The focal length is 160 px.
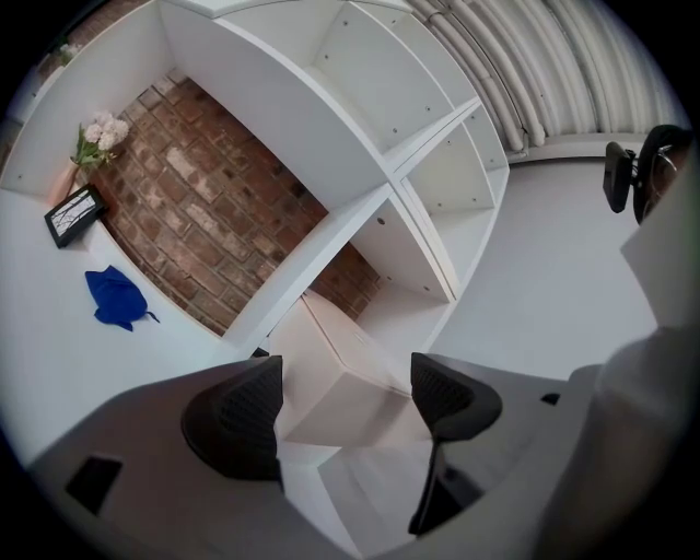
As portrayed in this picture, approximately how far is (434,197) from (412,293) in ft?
1.148

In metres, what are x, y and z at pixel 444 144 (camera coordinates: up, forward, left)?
(0.346, 0.324, -0.246)

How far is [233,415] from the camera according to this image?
4.1 cm

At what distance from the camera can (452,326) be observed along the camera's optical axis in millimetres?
566

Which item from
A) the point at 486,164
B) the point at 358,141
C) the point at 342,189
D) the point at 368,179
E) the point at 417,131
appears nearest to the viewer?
the point at 358,141

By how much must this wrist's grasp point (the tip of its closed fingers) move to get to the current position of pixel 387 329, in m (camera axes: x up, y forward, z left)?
(-0.070, 0.271, -0.084)

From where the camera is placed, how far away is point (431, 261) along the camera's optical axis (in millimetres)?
260

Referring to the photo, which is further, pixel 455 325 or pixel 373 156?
pixel 455 325

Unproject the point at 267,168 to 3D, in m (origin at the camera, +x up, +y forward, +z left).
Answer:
(0.295, 0.371, 0.220)

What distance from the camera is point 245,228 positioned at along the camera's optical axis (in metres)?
0.379

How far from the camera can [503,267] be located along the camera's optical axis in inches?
21.25

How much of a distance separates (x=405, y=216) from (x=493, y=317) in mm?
545

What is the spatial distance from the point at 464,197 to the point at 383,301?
0.402 m

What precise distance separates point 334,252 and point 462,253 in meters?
0.346

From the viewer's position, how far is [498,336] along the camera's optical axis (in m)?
0.419

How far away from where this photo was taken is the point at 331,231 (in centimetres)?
21.4

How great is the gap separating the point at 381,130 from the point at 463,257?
44.1 centimetres

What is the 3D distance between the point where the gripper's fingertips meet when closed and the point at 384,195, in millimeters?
186

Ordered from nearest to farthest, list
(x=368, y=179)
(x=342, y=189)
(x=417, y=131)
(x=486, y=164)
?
1. (x=368, y=179)
2. (x=342, y=189)
3. (x=417, y=131)
4. (x=486, y=164)

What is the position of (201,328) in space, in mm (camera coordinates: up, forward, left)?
(-117, 300, 342)

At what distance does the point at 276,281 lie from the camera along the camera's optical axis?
10.24 inches

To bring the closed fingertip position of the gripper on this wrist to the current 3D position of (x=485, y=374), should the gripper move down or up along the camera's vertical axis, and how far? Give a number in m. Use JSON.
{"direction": "up", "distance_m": 0.017}

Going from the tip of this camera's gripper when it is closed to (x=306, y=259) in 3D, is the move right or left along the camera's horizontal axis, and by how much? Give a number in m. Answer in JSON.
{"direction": "left", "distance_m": 0.061}

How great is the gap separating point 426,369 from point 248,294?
465 mm

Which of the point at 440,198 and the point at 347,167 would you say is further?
the point at 440,198

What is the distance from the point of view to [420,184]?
48.6 centimetres

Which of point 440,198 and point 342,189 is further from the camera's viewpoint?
point 440,198
